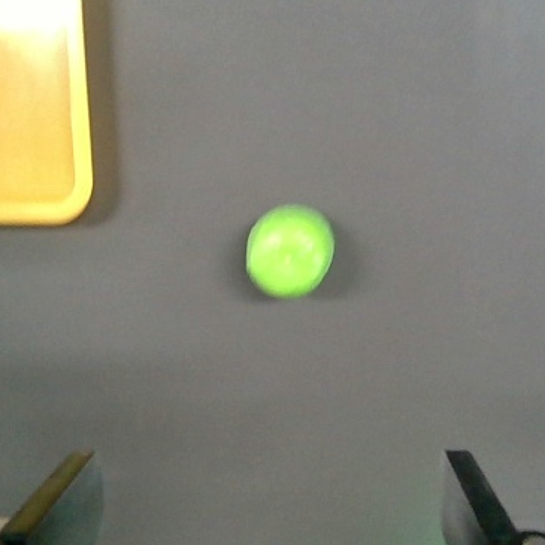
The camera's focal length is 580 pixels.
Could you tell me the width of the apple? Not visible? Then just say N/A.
That'd be about 7.2 centimetres.
